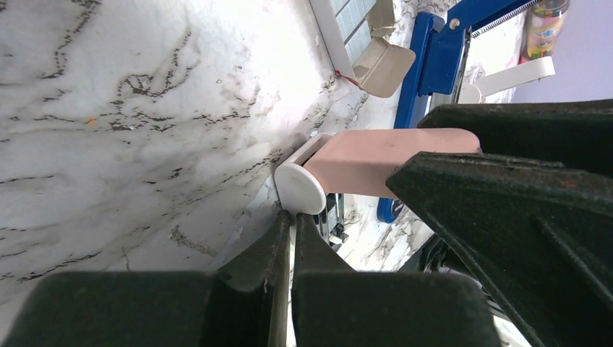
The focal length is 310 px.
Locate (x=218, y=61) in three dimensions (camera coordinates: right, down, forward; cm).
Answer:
(-2.9, -3.7, 10.0)

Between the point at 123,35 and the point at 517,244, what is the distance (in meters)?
0.115

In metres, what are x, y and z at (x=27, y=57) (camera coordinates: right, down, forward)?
(-0.060, -0.025, 0.066)

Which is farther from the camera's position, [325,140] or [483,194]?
[325,140]

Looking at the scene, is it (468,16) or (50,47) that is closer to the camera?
(50,47)

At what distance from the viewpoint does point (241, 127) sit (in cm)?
11.6

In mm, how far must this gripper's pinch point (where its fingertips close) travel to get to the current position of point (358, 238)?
98

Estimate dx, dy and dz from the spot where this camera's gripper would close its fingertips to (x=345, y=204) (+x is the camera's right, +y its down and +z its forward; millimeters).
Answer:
(30, -2, 51)

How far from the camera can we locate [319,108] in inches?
5.83

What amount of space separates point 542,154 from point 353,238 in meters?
0.146

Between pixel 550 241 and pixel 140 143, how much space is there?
0.366 ft

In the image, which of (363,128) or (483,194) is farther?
(363,128)

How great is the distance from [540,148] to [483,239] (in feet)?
0.114

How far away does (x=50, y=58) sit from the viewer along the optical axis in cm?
6.9

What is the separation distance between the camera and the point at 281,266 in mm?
82

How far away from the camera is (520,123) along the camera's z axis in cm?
9.3

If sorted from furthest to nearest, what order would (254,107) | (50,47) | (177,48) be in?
(254,107)
(177,48)
(50,47)

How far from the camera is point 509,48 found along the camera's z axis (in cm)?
43.5

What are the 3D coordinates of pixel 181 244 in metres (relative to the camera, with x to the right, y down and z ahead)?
(-0.046, 0.024, 0.111)

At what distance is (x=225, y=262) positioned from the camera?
13.2 centimetres

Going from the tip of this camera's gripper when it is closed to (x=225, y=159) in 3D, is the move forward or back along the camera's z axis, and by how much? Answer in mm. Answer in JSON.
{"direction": "back", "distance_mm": 34}

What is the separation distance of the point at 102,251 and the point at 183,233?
2.6cm

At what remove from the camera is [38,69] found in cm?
6.8

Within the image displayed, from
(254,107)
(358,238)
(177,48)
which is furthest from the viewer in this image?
(358,238)

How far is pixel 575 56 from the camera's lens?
0.555 metres

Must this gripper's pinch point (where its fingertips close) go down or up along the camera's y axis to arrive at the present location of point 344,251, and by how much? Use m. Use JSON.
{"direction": "down", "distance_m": 0.033}

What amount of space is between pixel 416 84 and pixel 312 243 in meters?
0.151
